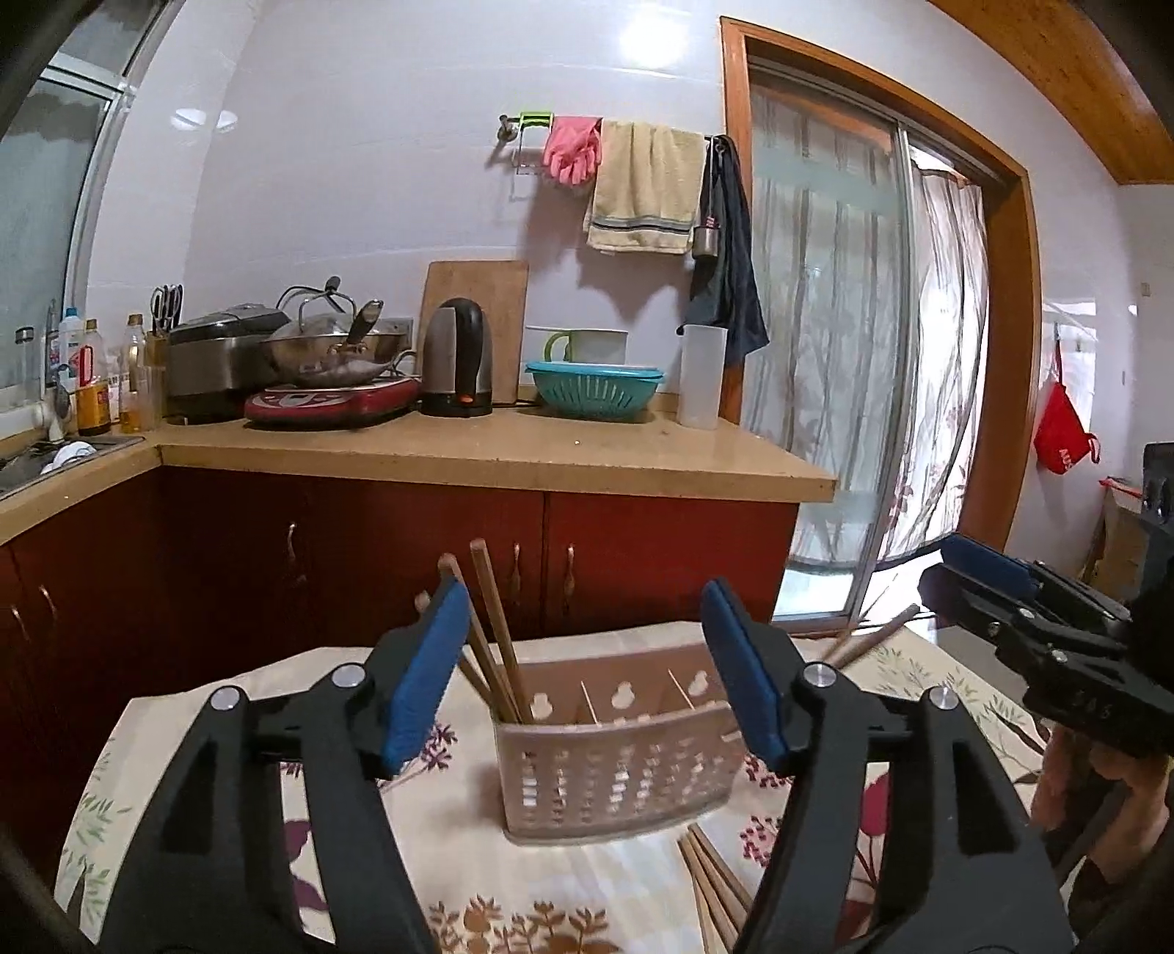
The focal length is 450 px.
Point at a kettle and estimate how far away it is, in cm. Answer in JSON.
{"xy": [458, 343], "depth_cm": 80.1}
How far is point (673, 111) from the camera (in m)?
0.919
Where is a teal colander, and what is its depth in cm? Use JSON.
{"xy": [605, 392], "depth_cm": 85.7}
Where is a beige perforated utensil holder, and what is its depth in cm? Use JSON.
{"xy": [633, 746], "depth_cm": 22.5}
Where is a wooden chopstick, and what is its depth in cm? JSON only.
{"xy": [503, 704], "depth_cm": 20.2}
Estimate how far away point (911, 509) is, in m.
1.436
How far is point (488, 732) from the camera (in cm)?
36.1
